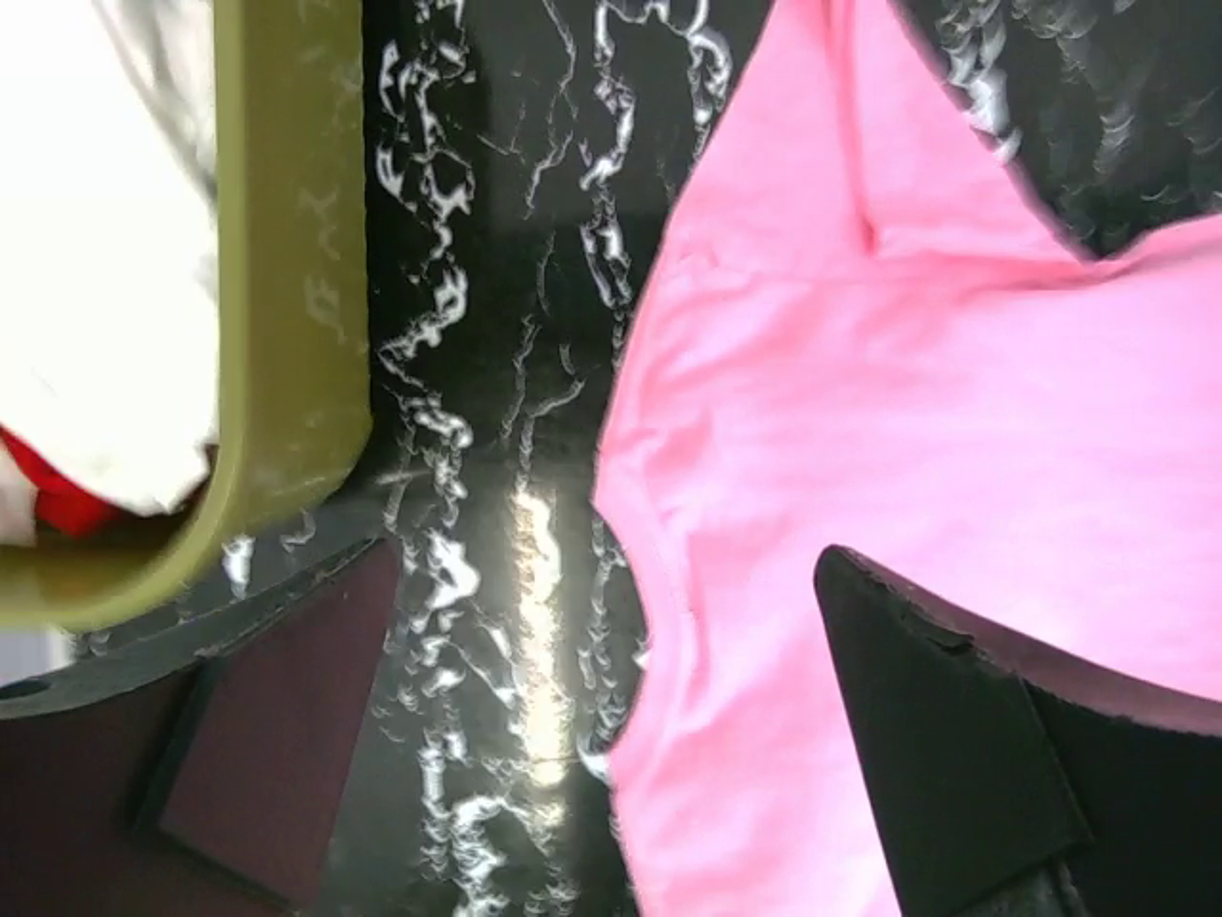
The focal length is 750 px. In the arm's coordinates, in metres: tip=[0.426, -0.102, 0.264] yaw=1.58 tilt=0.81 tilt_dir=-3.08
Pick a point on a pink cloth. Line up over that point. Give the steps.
Pink cloth: pixel (875, 362)
Spot straight below the gripper: (630, 477)
Gap right in the picture: about 0.125 m
Gap up in the picture: about 0.062 m
Picture right, in the arm's axes = (cos(yaw), sin(yaw)) = (cos(1.58), sin(1.58)) = (-0.009, 1.000)
Picture up, in the arm's axes = (-sin(yaw), cos(yaw)) = (-1.000, -0.009)
Move = gap right * picture right + gap up * picture up = 0.125 * (-0.009, 1.000) + 0.062 * (-1.000, -0.009) = (-0.063, 0.124) m
Target = tip + move = (0.426, -0.102) + (-0.063, 0.124) = (0.363, 0.022) m
Length of the move = sqrt((-0.063)^2 + 0.124^2) = 0.139 m
Lined up before the move (within 0.02 m)? 0.139 >= 0.02, so no
